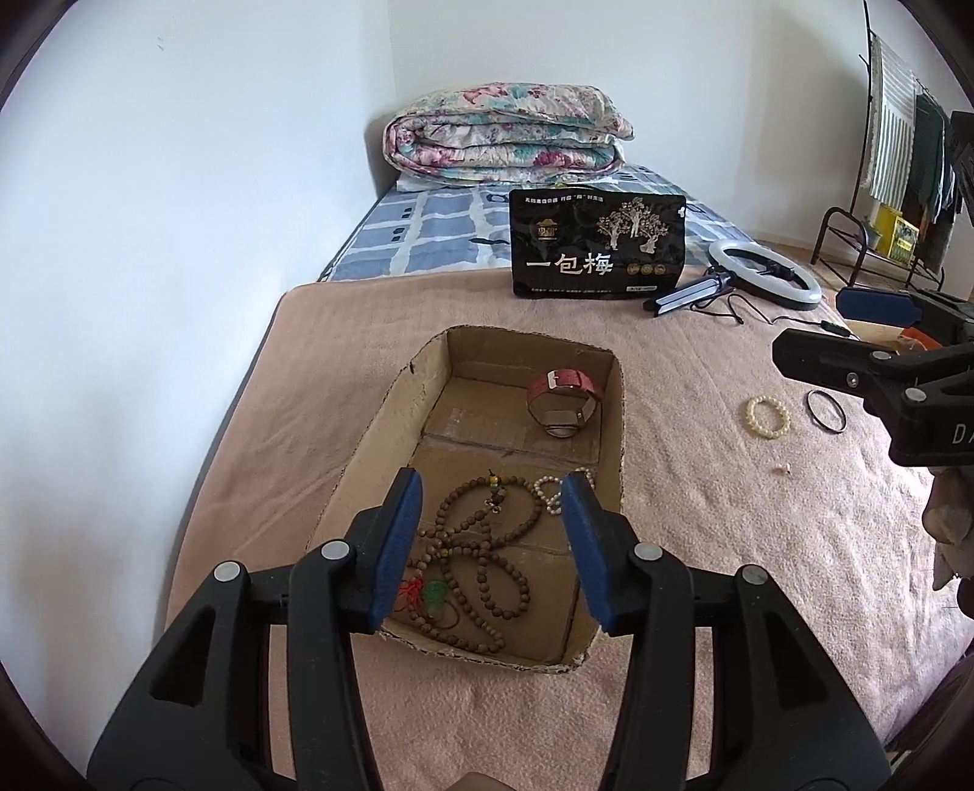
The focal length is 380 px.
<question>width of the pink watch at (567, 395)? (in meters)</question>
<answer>0.058 m, roughly.</answer>
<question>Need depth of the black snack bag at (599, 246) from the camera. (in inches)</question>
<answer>17.5 in from the camera.</answer>
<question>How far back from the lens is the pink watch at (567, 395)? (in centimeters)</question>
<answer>Depth: 29.1 cm.</answer>
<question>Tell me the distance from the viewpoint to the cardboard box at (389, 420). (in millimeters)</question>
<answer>About 285 mm.</answer>
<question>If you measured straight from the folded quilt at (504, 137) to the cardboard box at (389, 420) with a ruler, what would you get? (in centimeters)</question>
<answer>roughly 97.6 cm</answer>
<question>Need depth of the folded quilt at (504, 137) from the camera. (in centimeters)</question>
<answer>It's roughly 91.5 cm from the lens.</answer>
